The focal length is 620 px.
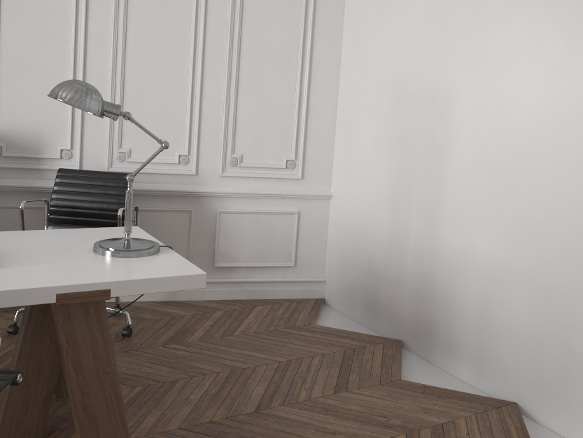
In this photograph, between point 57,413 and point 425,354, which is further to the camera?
point 425,354

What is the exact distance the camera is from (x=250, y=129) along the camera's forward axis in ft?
14.2

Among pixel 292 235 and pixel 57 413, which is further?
pixel 292 235

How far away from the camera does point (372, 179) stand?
13.5ft

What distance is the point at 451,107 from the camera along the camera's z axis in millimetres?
3471

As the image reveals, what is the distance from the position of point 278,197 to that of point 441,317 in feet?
4.81

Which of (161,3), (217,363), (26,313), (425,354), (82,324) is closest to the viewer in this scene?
(82,324)

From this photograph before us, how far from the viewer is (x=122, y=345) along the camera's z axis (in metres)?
3.57

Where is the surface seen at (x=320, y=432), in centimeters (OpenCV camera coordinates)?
(13, 92, 278)

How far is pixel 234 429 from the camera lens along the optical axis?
277 cm

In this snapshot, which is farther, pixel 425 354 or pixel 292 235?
pixel 292 235

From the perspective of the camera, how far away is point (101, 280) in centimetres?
220

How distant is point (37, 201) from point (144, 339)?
120 cm

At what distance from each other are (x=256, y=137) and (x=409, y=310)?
157cm

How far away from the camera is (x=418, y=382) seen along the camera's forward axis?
3.45m

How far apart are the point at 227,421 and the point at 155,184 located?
6.25ft

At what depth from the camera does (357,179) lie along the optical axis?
4.27 metres

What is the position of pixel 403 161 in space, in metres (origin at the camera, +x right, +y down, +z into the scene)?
(0.70, -0.36, 3.85)

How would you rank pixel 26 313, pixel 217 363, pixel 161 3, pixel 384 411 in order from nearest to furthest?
pixel 26 313 < pixel 384 411 < pixel 217 363 < pixel 161 3

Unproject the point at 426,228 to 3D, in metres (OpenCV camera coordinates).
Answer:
(0.81, 0.06, 3.70)

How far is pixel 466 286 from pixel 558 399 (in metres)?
0.73

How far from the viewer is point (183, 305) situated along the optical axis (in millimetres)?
4308

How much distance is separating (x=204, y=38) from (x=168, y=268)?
2224mm
